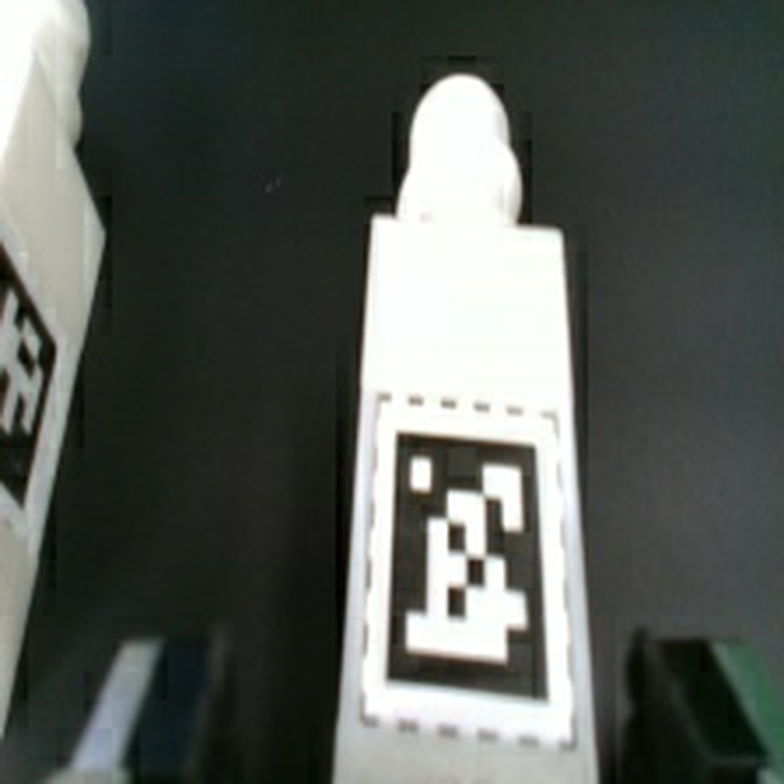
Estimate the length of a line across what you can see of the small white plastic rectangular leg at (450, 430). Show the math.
Actual size ≈ 3.0 cm
Edges: (358, 430), (572, 430)
Apparent size = 572 − 358 = 214 px
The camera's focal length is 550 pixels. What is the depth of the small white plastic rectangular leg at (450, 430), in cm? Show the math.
Distance = focal length × actual size / apparent size = 550 × 3.0 / 214 = 7.7 cm
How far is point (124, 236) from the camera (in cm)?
12.9
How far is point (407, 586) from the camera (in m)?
0.070
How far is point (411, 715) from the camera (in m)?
0.065
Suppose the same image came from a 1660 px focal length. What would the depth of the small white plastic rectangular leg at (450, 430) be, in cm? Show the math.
Distance = focal length × actual size / apparent size = 1660 × 3.0 / 214 = 23.3 cm
